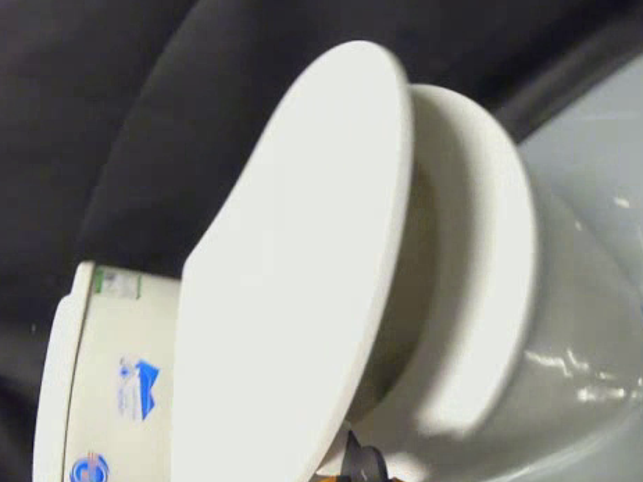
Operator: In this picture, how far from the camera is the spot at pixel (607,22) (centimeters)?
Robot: 50.8 centimeters
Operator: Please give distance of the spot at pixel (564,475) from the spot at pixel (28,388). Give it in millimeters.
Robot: 1360 millimeters
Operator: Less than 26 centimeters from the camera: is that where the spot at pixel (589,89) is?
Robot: no
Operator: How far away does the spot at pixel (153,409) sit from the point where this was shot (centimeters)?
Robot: 47.3 centimeters
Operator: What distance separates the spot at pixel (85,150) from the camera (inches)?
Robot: 26.4 inches
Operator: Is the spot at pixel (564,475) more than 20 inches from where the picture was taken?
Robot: no
